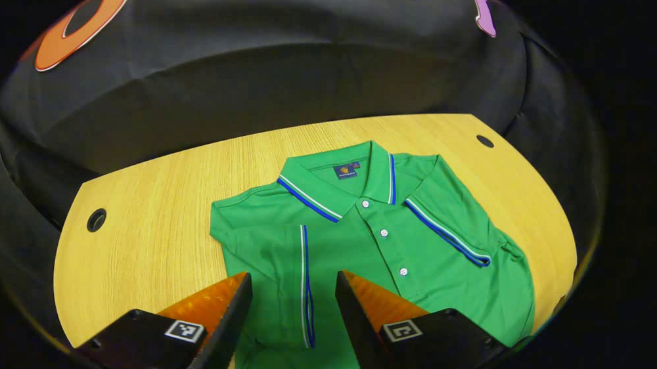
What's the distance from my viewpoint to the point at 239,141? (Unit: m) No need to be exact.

Roughly 0.34 m from the viewpoint.

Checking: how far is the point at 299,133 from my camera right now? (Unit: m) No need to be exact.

0.36 m.

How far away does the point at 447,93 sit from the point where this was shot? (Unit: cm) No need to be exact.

I'd say 40 cm.

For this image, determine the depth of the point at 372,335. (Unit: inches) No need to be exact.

Its depth is about 3 in.

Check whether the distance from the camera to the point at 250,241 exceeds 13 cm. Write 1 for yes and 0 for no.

1

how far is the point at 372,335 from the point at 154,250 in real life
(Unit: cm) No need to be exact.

roughly 25 cm

